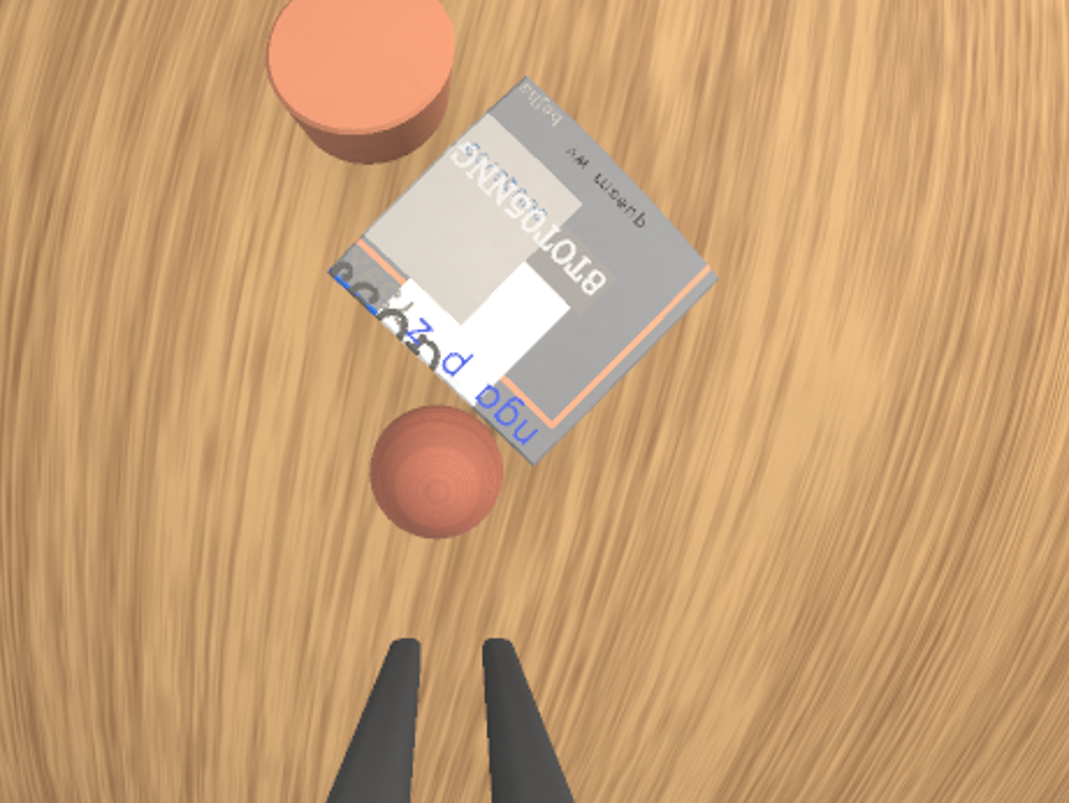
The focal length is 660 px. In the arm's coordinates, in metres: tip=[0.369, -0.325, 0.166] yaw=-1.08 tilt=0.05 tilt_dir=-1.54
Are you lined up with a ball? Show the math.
Ball: pixel (437, 472)
Where the gripper would land: (442, 519)
Gap right in the picture ≈ -0.001 m
Gap up in the picture ≈ 0.014 m
Picture right, in the arm's axes = (cos(yaw), sin(yaw)) = (cos(-1.08), sin(-1.08)) = (0.471, -0.882)
Picture up, in the arm's axes = (-sin(yaw), cos(yaw)) = (0.882, 0.471)
Move = gap right * picture right + gap up * picture up = -0.001 * (0.471, -0.882) + 0.014 * (0.882, 0.471) = (0.012, 0.007) m
Goal = tip + move = (0.369, -0.325) + (0.012, 0.007) = (0.381, -0.318) m
Distance to move = sqrt(0.012^2 + 0.007^2) = 0.014 m
Lined up (within 0.02 m)? 0.014 < 0.02, so yes
